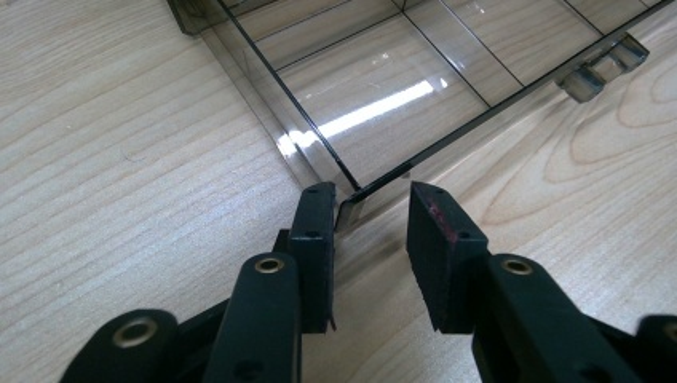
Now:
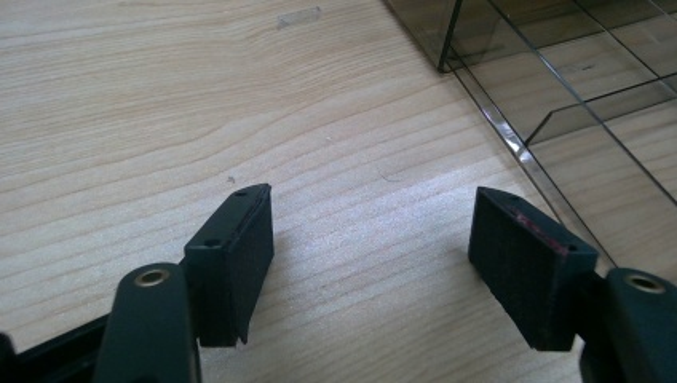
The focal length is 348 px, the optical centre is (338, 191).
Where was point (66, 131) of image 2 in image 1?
out of view
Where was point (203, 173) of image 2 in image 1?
out of view
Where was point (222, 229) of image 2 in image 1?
on the gripper
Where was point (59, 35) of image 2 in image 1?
out of view
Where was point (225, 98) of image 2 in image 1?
out of view
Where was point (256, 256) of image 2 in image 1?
on the gripper
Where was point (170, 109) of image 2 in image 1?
out of view
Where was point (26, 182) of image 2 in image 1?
out of view
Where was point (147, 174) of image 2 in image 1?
out of view
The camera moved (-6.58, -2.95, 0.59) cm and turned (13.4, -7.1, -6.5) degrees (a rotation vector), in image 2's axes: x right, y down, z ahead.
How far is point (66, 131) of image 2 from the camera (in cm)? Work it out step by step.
Match in image 1: out of view, so can't triangulate
Depth by eye ≈ 16.2 cm
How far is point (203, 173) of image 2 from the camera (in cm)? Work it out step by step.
Match in image 1: out of view, so can't triangulate
Depth by eye ≈ 15.8 cm
